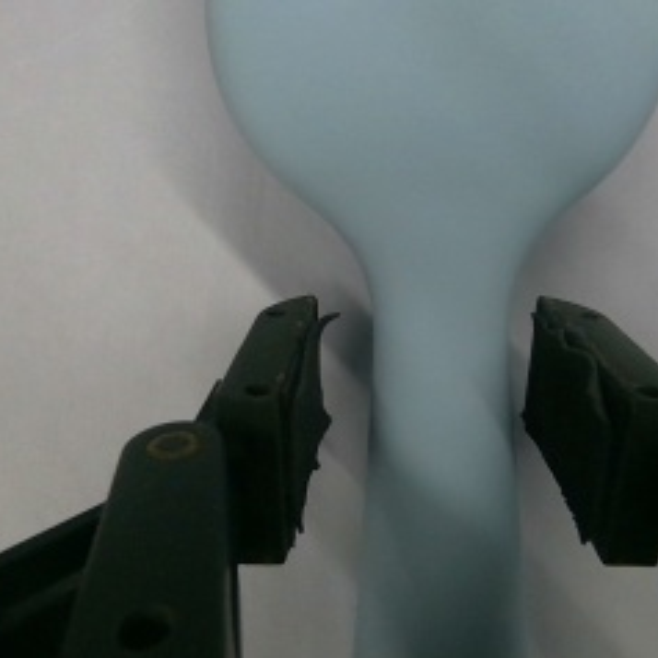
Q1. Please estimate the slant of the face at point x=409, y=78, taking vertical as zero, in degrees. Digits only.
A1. 77

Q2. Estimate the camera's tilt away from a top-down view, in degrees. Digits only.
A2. 9

